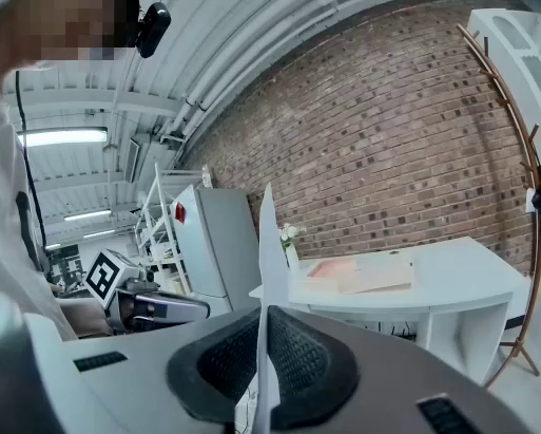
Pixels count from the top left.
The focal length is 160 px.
**Question:** Camera-to-spot at pixel (206, 162) range?
**Answer:** Estimated at 2.1 m.

**Question:** Camera-to-spot at pixel (347, 256) range?
**Answer:** Estimated at 1.1 m.

**Question:** Camera-to-spot at pixel (185, 165) range?
**Answer:** Estimated at 2.5 m.

